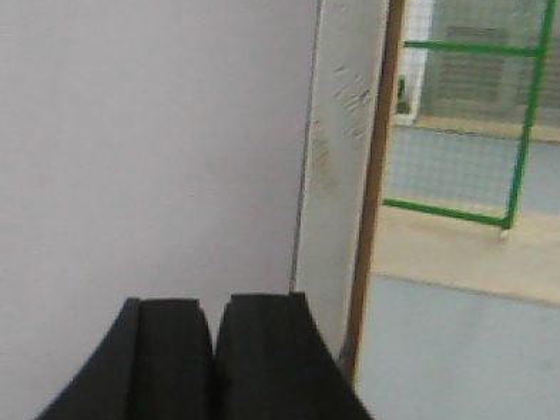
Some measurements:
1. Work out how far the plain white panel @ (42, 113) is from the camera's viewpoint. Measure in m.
Roughly 0.433 m.
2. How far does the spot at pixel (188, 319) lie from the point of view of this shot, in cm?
Roughly 10.9 cm.
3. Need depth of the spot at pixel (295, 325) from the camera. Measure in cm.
Roughly 11.2 cm.
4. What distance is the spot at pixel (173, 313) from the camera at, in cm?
Roughly 11.2 cm.
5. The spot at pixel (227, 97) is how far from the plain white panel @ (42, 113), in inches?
Roughly 4.8 in.
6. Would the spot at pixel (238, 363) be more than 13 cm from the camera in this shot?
No.
